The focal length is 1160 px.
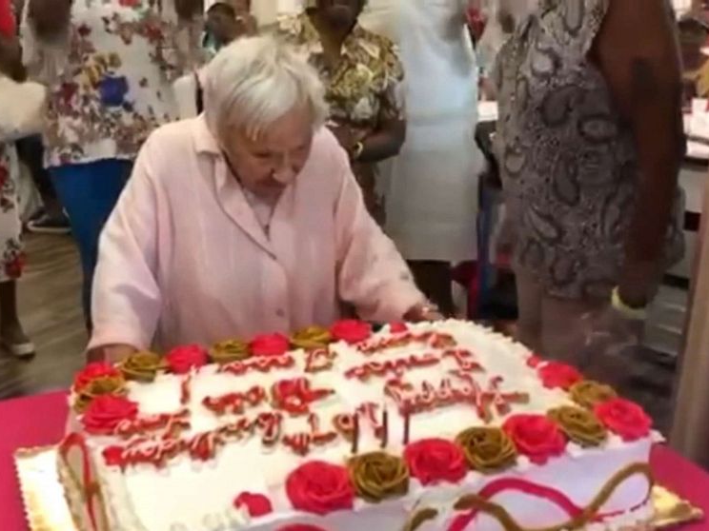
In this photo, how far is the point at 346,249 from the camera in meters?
2.15

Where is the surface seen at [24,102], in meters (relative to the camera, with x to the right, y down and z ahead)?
(-0.96, -0.47, 3.33)

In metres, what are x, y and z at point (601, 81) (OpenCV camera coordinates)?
(0.42, -0.31, 2.00)

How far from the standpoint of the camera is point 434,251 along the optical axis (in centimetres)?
345

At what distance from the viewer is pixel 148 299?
2.02 meters

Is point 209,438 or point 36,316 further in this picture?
point 36,316

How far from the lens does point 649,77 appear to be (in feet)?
6.38

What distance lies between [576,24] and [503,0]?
173 centimetres

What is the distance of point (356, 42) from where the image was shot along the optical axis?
9.84ft

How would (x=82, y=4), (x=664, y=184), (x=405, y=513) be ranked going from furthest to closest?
(x=82, y=4)
(x=664, y=184)
(x=405, y=513)

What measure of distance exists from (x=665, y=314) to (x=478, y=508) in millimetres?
2729

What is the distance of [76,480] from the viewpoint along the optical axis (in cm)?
148

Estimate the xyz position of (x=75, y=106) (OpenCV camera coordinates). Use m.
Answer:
(-0.74, -0.42, 3.07)

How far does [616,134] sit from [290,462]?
0.96 metres

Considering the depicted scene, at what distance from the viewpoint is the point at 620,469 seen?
1456 millimetres

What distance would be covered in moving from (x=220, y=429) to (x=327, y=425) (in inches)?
5.3

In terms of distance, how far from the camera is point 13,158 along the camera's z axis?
11.8 feet

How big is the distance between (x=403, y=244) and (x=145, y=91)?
881mm

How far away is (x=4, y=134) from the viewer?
3.42 m

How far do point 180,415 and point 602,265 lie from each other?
3.05ft

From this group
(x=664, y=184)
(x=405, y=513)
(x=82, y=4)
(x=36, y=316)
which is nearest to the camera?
(x=405, y=513)

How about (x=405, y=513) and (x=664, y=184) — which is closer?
(x=405, y=513)

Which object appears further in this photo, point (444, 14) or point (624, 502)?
point (444, 14)
